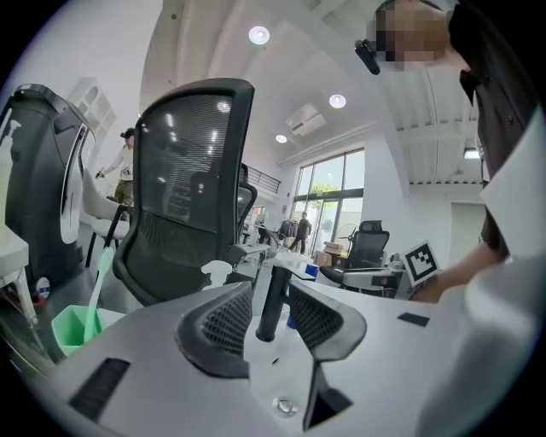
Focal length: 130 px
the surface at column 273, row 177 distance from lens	22.1 ft
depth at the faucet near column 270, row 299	0.8 ft
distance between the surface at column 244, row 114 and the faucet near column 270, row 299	1.2 ft
